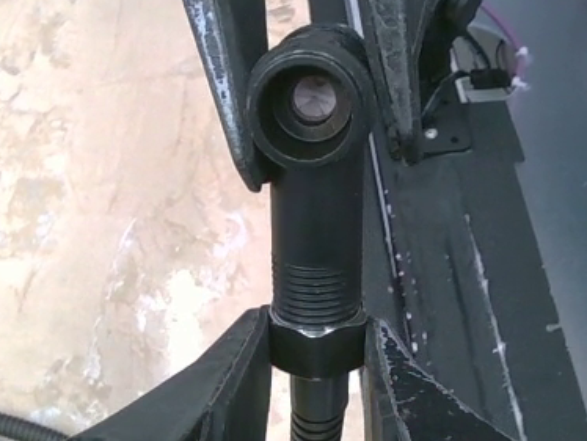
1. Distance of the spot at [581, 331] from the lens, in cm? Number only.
42.5
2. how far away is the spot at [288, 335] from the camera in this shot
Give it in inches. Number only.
5.2
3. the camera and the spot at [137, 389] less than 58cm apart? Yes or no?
Yes.
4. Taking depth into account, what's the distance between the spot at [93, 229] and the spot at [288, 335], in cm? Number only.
38.3
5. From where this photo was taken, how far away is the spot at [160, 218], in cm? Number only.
48.8
